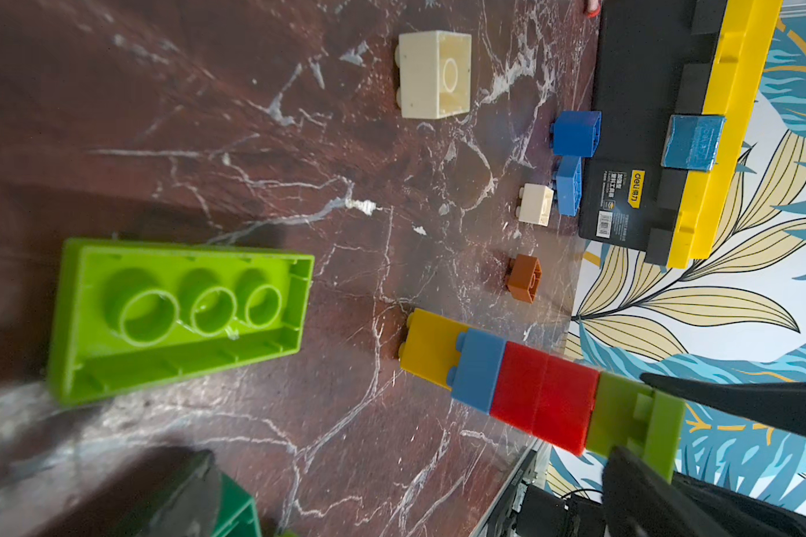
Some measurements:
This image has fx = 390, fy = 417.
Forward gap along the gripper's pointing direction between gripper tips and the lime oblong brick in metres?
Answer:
0.021 m
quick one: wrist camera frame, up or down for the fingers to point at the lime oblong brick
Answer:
up
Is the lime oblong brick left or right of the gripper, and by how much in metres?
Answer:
left 0.060 m
